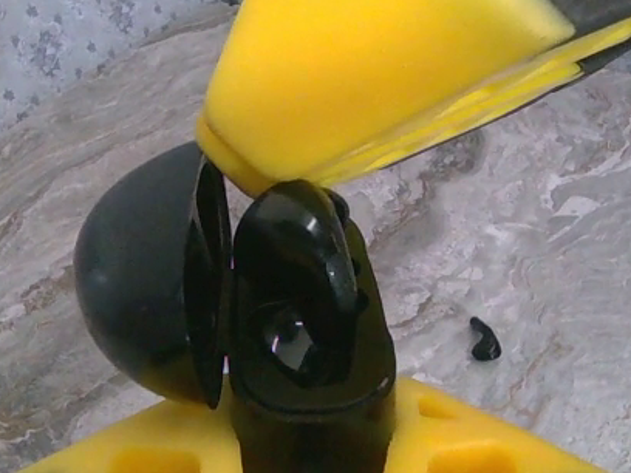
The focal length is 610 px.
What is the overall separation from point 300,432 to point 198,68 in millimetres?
620

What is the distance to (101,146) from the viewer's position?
0.54 metres

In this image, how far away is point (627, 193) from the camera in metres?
0.46

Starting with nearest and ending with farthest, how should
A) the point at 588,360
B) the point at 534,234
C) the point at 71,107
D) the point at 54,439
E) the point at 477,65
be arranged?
the point at 477,65 < the point at 54,439 < the point at 588,360 < the point at 534,234 < the point at 71,107

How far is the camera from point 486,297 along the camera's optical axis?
392 millimetres

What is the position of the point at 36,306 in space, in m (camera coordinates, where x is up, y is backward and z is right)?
(-0.047, -0.402, -0.186)

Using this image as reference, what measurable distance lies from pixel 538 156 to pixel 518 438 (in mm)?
461

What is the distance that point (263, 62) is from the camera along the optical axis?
0.223 ft

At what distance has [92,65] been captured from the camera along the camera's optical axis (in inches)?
26.41

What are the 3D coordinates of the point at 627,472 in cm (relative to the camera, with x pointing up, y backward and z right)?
(-11.5, -30.7, 15.3)

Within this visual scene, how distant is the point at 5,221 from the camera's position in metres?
0.47

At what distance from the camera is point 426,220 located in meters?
0.45

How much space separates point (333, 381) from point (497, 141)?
0.48 metres

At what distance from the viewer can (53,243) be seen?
44.7 cm

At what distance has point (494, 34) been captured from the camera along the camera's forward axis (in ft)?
0.19

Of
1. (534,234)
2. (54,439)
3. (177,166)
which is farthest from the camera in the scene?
(534,234)

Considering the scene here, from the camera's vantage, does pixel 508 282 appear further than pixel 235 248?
Yes

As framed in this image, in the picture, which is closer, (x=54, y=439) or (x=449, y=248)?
(x=54, y=439)

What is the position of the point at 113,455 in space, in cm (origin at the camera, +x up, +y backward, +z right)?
(-2.5, -6.9, -2.3)

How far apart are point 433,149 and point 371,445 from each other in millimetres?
457

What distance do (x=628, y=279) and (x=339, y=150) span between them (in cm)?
38.6

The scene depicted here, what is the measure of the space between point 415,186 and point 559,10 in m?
0.42
